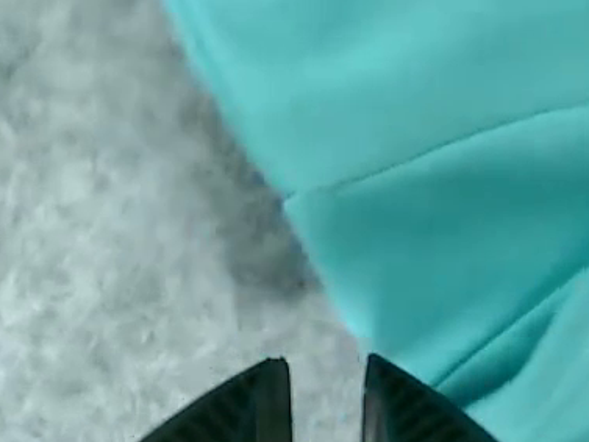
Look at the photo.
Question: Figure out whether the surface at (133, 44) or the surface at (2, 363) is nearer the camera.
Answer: surface at (133, 44)

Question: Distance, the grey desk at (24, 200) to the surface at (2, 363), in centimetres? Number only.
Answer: 3.5

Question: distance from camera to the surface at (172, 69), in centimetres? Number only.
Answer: 11.6

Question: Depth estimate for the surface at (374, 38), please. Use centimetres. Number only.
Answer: 11.3

